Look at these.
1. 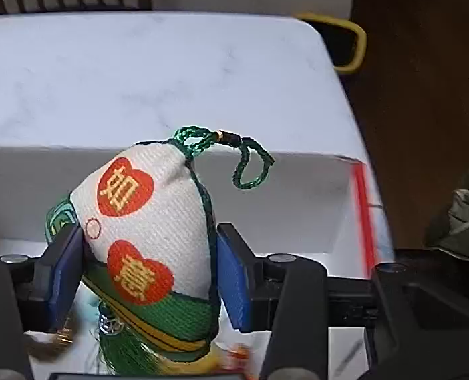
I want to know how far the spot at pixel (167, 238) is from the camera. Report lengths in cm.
13

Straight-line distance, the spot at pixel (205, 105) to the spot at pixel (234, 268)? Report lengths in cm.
38

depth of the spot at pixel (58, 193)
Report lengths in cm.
33

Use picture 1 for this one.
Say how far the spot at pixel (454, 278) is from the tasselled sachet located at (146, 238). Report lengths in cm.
66

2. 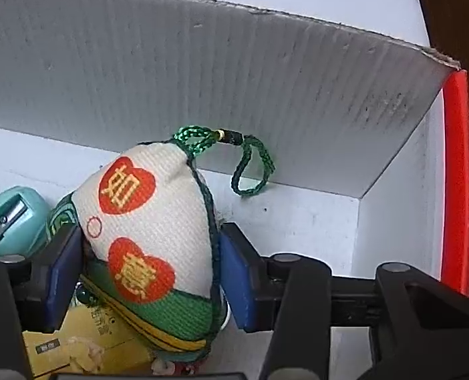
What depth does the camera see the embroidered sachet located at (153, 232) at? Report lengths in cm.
13

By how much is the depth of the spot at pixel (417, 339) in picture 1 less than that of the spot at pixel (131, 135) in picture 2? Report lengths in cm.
15

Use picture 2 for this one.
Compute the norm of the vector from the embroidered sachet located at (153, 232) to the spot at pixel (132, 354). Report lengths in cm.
7

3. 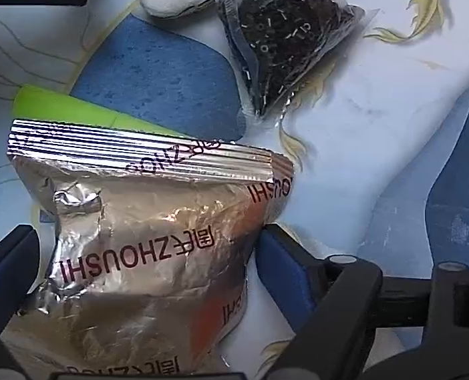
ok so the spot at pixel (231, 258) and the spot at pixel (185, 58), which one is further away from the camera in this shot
spot at pixel (185, 58)

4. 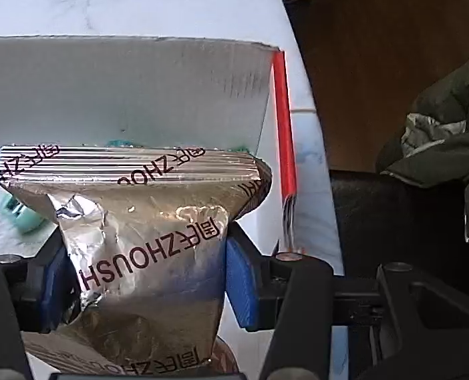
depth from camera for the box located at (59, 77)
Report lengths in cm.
28

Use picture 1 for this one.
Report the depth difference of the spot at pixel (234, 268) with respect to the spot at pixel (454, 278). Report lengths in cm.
-57

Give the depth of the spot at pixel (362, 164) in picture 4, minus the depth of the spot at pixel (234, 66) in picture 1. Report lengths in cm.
77

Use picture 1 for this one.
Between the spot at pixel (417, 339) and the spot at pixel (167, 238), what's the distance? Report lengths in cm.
8

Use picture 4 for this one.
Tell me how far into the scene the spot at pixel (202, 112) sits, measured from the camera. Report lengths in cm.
32

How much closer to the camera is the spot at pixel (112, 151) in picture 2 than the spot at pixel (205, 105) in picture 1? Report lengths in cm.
24

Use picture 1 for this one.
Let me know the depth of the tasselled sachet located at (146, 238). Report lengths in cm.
13

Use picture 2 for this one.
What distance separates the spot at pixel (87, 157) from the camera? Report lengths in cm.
24

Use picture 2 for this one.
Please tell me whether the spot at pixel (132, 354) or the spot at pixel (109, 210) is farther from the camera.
spot at pixel (132, 354)

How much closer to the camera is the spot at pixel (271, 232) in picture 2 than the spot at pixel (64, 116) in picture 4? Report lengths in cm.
8

